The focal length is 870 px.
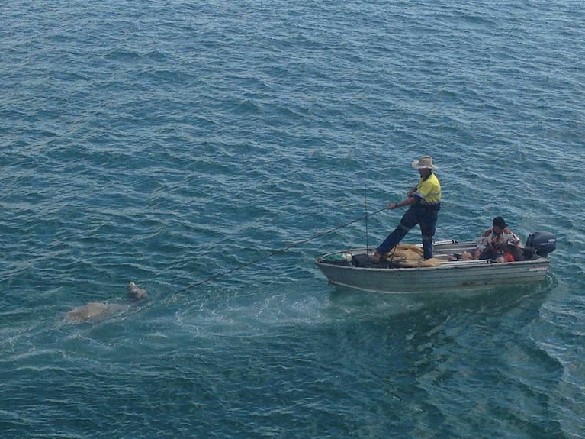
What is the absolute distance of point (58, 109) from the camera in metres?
35.8

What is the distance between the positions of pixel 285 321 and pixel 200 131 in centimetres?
1285

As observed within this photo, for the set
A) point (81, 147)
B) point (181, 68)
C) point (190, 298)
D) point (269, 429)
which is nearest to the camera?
point (269, 429)

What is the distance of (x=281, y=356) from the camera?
2233 cm

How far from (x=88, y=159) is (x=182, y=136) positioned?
153 inches

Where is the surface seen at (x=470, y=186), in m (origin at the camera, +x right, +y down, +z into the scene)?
(6.36, -1.17, 31.15)

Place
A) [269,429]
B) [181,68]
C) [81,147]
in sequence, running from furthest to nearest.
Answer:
[181,68], [81,147], [269,429]

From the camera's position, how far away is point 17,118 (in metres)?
35.1

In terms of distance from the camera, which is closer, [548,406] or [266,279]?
[548,406]

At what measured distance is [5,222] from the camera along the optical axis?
92.0 ft

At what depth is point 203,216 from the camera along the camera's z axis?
2889cm

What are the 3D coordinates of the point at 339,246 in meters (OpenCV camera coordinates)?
(1.51, 0.88, 27.85)

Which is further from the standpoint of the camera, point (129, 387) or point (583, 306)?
point (583, 306)

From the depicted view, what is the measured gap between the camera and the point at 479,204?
3007 cm

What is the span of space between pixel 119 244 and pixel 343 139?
10.9 m

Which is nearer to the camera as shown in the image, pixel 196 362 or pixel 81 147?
pixel 196 362

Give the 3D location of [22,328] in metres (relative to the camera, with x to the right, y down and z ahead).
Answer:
(-7.12, 2.88, 22.93)

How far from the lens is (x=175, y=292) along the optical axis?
25.0m

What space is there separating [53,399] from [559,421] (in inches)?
467

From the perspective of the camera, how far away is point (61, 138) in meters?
33.5

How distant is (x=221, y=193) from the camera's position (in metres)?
30.2

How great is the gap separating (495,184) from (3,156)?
18038 millimetres

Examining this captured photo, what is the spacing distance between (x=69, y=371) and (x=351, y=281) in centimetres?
840
